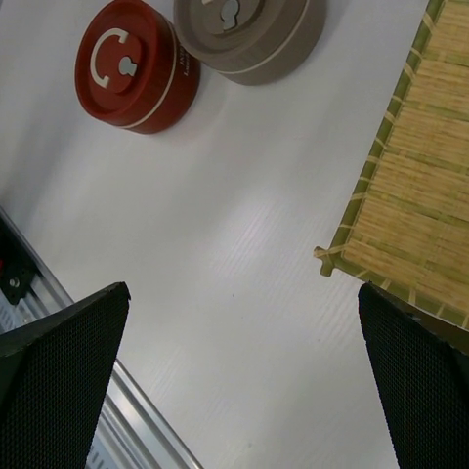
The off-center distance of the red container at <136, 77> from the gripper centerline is 4in left.
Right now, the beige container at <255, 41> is 8in from the gripper tips.
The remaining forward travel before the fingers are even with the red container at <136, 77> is 10in.
